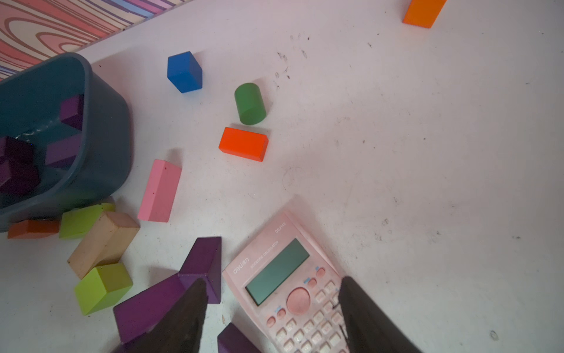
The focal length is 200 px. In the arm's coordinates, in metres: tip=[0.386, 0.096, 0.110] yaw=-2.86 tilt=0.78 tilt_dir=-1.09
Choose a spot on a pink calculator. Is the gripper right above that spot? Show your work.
Pink calculator: pixel (283, 274)
Going straight down, the gripper lands at: (292, 268)
Gap right in the picture ~ -0.008 m
Gap up in the picture ~ -0.006 m
Picture right, in the arm's axes = (cos(yaw), sin(yaw)) = (cos(-2.86), sin(-2.86)) = (-0.961, -0.278)
Picture up, in the arm's axes = (-sin(yaw), cos(yaw)) = (0.278, -0.961)
Move = gap right * picture right + gap up * picture up = -0.008 * (-0.961, -0.278) + (-0.006) * (0.278, -0.961) = (0.006, 0.008) m
Target = tip + move = (0.386, 0.096) + (0.006, 0.008) = (0.392, 0.104) m
Length of the move = sqrt(0.006**2 + 0.008**2) = 0.010 m
Lined up (within 0.02 m)? 0.010 < 0.02, so yes
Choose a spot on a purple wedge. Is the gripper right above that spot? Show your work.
Purple wedge: pixel (153, 302)
Going straight down, the gripper lands at: (292, 268)
Gap right in the picture ~ -0.130 m
Gap up in the picture ~ -0.031 m
Picture right, in the arm's axes = (cos(yaw), sin(yaw)) = (cos(-2.86), sin(-2.86)) = (-0.961, -0.278)
Picture up, in the arm's axes = (-sin(yaw), cos(yaw)) = (0.278, -0.961)
Move = gap right * picture right + gap up * picture up = -0.130 * (-0.961, -0.278) + (-0.031) * (0.278, -0.961) = (0.116, 0.066) m
Target = tip + move = (0.386, 0.096) + (0.116, 0.066) = (0.502, 0.162) m
Length of the move = sqrt(0.116**2 + 0.066**2) = 0.133 m
Lined up (within 0.02 m)? 0.133 >= 0.02, so no
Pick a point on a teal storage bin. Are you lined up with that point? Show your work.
Teal storage bin: pixel (104, 146)
Going straight down, the gripper lands at: (292, 268)
Gap right in the picture ~ -0.196 m
Gap up in the picture ~ 0.111 m
Picture right, in the arm's axes = (cos(yaw), sin(yaw)) = (cos(-2.86), sin(-2.86)) = (-0.961, -0.278)
Picture up, in the arm's axes = (-sin(yaw), cos(yaw)) = (0.278, -0.961)
Move = gap right * picture right + gap up * picture up = -0.196 * (-0.961, -0.278) + 0.111 * (0.278, -0.961) = (0.219, -0.052) m
Target = tip + move = (0.386, 0.096) + (0.219, -0.052) = (0.605, 0.044) m
Length of the move = sqrt(0.219**2 + (-0.052)**2) = 0.225 m
Lined up (within 0.02 m)? 0.225 >= 0.02, so no
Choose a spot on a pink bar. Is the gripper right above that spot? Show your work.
Pink bar: pixel (160, 191)
Going straight down, the gripper lands at: (292, 268)
Gap right in the picture ~ -0.138 m
Gap up in the picture ~ 0.067 m
Picture right, in the arm's axes = (cos(yaw), sin(yaw)) = (cos(-2.86), sin(-2.86)) = (-0.961, -0.278)
Picture up, in the arm's axes = (-sin(yaw), cos(yaw)) = (0.278, -0.961)
Move = gap right * picture right + gap up * picture up = -0.138 * (-0.961, -0.278) + 0.067 * (0.278, -0.961) = (0.151, -0.026) m
Target = tip + move = (0.386, 0.096) + (0.151, -0.026) = (0.537, 0.070) m
Length of the move = sqrt(0.151**2 + (-0.026)**2) = 0.153 m
Lined up (within 0.02 m)? 0.153 >= 0.02, so no
